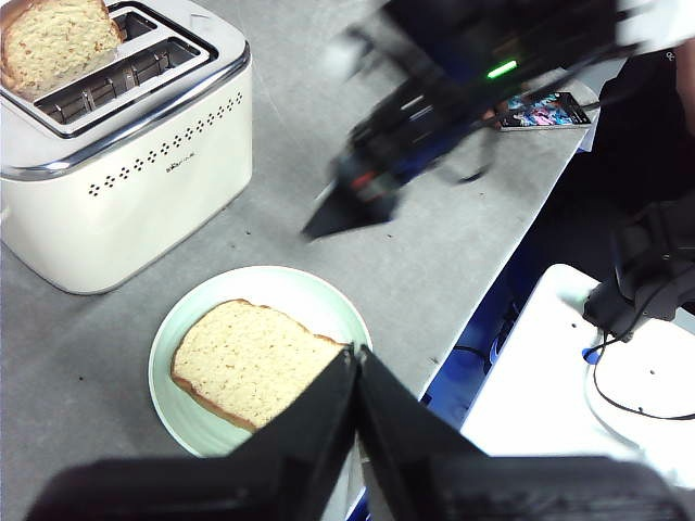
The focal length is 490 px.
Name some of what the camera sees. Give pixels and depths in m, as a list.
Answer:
- phone (538, 112): 0.778 m
- white platform (543, 370): 0.515 m
- plate (179, 331): 0.460 m

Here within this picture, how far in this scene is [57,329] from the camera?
46.0cm

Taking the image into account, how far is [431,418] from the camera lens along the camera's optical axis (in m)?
0.090

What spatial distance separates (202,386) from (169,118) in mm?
227

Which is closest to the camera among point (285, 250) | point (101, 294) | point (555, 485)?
point (555, 485)

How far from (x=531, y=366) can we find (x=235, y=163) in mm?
376

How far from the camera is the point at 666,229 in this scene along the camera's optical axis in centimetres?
44.0

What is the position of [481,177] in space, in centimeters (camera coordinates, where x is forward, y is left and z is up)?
(67.4, -17.2, 11.5)

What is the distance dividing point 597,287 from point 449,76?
1.225ft

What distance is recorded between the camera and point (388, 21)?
28.2 cm

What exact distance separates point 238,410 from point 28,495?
0.550 ft

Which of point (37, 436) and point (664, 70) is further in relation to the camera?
point (664, 70)

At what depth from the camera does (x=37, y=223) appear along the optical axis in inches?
14.93

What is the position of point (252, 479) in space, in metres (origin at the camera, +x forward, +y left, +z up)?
(0.054, 0.011, -0.024)

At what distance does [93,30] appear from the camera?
0.415 m

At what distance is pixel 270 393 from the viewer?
1.432ft

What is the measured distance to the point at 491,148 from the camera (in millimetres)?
713

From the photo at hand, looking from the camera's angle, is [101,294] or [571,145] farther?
[571,145]
